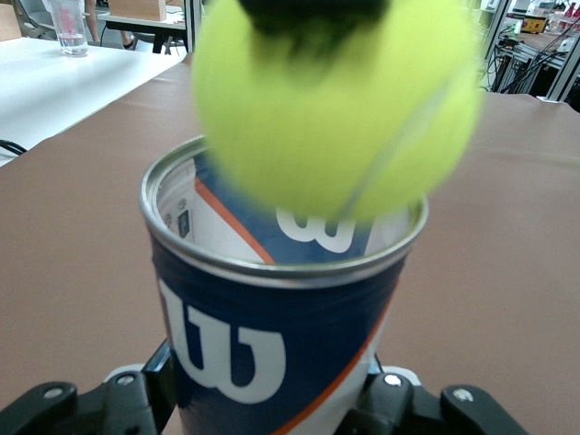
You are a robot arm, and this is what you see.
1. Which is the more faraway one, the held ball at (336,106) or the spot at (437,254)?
spot at (437,254)
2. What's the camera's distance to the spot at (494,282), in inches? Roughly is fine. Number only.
15
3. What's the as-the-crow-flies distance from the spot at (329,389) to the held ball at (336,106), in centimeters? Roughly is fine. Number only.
7
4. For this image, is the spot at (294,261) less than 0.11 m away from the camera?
no
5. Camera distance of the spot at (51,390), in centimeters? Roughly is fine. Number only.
10
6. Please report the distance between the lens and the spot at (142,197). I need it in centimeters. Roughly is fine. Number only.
9
